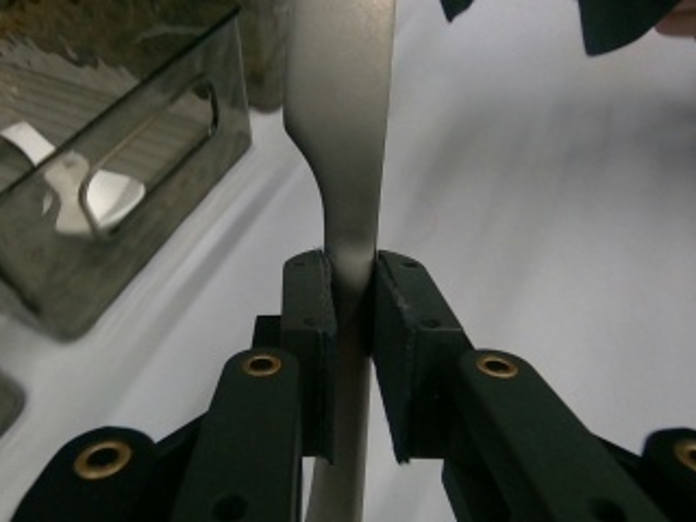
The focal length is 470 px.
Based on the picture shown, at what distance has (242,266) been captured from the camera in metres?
0.212

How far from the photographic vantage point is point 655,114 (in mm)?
303

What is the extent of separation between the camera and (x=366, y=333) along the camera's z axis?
97 mm

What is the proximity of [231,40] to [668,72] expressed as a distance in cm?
29.6

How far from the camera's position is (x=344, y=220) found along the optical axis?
0.097 m

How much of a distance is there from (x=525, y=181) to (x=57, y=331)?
23.4cm

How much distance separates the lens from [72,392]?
0.170 meters

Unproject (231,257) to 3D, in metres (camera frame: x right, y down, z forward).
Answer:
(-0.054, -0.002, 0.215)

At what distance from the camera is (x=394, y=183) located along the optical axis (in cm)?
25.1

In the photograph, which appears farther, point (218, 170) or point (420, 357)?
point (218, 170)

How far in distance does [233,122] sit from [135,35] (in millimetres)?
84

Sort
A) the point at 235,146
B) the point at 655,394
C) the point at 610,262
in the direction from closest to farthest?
the point at 655,394 → the point at 610,262 → the point at 235,146

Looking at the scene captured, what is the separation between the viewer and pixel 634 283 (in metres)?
0.219

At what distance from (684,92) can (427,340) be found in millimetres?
342

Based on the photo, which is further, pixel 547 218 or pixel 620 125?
pixel 620 125

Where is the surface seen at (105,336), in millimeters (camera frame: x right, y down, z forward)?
(-100, 31, 186)

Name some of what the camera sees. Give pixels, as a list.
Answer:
- long flat grey metal utensil (340, 129)

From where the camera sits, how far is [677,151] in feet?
0.923
